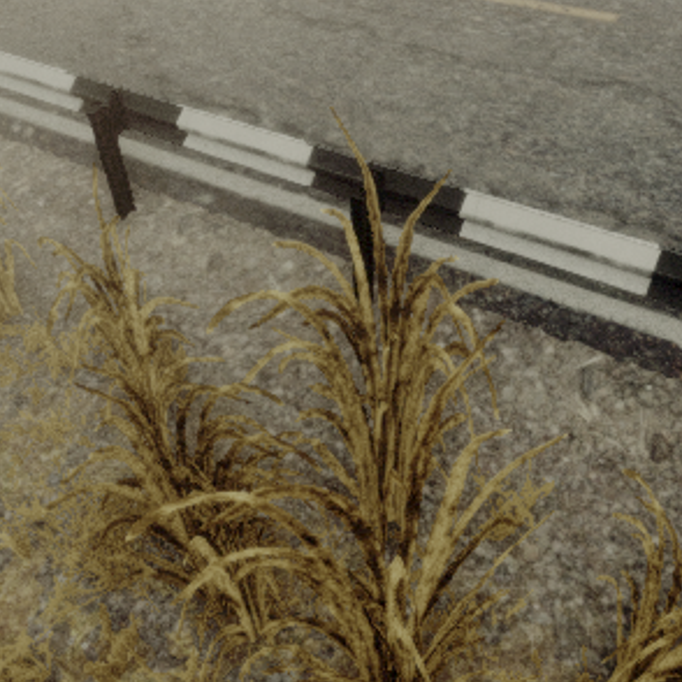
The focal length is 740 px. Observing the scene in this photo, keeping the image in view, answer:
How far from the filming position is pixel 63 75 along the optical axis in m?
5.13

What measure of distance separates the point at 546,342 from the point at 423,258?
0.94 metres

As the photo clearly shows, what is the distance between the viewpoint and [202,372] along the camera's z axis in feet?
14.3

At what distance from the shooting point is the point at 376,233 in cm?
245

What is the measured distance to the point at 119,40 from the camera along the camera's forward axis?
6.95 m

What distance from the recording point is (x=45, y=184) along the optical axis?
18.7 ft

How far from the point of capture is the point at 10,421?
4.18m

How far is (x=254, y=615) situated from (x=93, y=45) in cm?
585

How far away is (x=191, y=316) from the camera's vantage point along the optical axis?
15.4ft

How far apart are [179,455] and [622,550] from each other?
2.08m

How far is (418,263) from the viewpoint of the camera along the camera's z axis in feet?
15.6

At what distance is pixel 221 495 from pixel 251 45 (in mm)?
5919

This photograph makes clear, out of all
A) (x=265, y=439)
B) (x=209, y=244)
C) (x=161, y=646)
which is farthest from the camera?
(x=209, y=244)

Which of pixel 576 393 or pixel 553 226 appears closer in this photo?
pixel 553 226

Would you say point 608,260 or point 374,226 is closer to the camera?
point 374,226

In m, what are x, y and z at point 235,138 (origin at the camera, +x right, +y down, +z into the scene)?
(-0.67, -1.30, 4.55)

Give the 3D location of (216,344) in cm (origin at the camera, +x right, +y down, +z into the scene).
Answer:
(-76, -1, 451)

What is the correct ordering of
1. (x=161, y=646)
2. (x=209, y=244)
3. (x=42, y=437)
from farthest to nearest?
(x=209, y=244) → (x=42, y=437) → (x=161, y=646)

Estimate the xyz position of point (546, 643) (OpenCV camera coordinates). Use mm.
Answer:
(858, 1251, 3301)

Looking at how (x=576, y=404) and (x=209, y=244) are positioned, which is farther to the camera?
(x=209, y=244)

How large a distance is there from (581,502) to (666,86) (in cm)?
381

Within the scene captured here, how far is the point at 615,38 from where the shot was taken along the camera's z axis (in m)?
6.45

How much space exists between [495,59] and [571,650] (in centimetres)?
483
